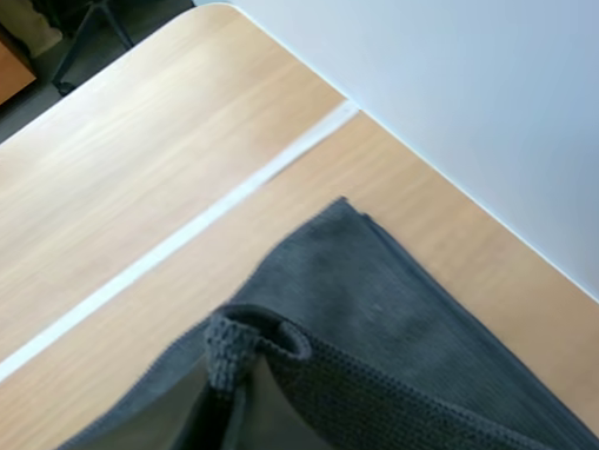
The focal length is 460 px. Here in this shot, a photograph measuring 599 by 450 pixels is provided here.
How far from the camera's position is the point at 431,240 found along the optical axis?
0.230m

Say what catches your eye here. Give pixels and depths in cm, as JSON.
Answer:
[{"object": "towel", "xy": [400, 349], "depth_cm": 20.3}]

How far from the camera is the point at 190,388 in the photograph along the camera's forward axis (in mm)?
90

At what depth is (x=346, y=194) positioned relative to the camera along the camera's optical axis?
26.0cm

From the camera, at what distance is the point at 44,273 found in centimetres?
30.4

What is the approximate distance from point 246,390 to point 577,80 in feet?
0.394

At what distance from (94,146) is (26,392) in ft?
0.623

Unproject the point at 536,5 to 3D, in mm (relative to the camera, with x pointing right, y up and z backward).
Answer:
(63, 58, -125)

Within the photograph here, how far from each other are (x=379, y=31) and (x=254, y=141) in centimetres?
11.9

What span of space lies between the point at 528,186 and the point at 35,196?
1.123 ft

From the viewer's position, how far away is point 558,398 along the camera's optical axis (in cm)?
17.7

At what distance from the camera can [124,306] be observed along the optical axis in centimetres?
26.8

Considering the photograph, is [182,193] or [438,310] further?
[182,193]

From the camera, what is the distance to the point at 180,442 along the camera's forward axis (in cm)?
6.6

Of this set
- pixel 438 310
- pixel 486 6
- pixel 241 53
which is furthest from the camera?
pixel 241 53

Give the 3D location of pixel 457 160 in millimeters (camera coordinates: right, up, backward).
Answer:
(77, 31, -225)

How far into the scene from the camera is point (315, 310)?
22.6 centimetres
